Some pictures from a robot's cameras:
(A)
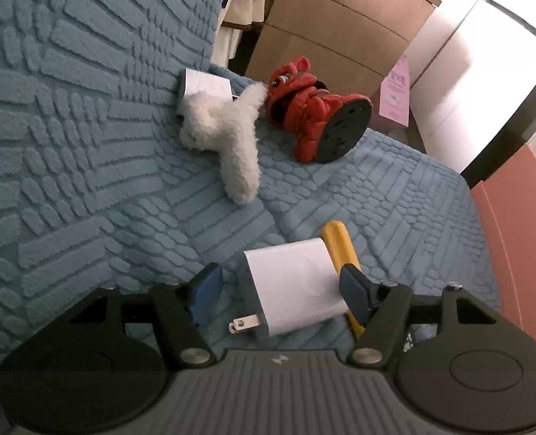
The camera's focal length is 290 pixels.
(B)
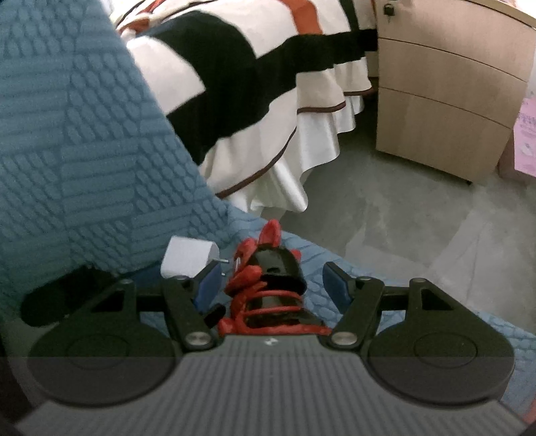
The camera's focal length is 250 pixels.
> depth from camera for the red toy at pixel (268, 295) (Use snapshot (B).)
Approx. 0.12 metres
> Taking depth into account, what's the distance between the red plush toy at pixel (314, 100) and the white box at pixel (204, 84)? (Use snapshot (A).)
Approx. 0.09 metres
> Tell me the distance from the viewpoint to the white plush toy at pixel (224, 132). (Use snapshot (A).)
Approx. 0.20 metres
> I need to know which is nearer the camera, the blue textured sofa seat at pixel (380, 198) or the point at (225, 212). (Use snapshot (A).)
The point at (225, 212)
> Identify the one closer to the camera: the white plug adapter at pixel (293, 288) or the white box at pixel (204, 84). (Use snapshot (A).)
The white plug adapter
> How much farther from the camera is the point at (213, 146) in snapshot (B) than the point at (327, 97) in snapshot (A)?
0.07 metres
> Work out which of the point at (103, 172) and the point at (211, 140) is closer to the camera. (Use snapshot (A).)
The point at (103, 172)
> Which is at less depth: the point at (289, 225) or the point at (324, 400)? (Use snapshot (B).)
The point at (324, 400)
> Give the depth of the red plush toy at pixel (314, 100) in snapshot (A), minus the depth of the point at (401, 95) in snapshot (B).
-0.36 metres
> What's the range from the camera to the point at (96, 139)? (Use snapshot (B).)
Approx. 0.14 metres
